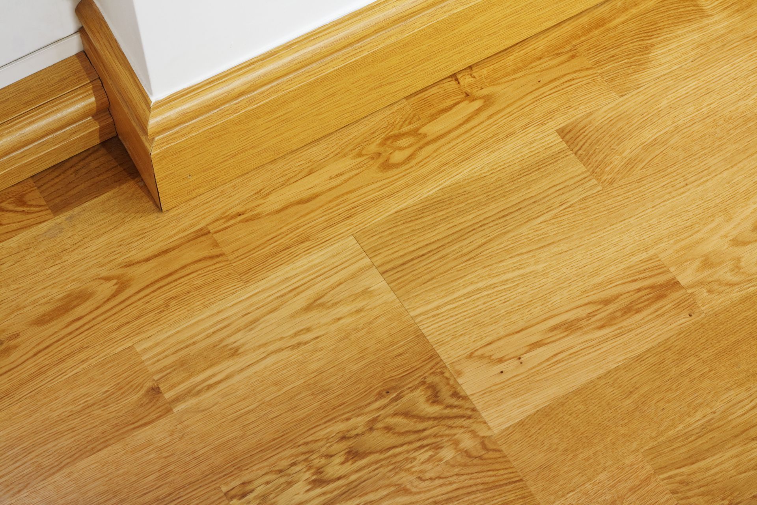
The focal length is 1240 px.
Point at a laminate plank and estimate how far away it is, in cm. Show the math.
Pixel: (409, 163)
Endpoints: (227, 253), (596, 75)
Size in pixels = √((596 - 227)² + (253 - 75)²) = 410 px
True size ≈ 39.0 cm
Depth = focal length · true size / size in pixels = 1240 · 39.0 / 410 = 118.0 cm
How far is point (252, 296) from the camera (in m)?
1.127
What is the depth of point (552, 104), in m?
1.216
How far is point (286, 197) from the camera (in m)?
1.165
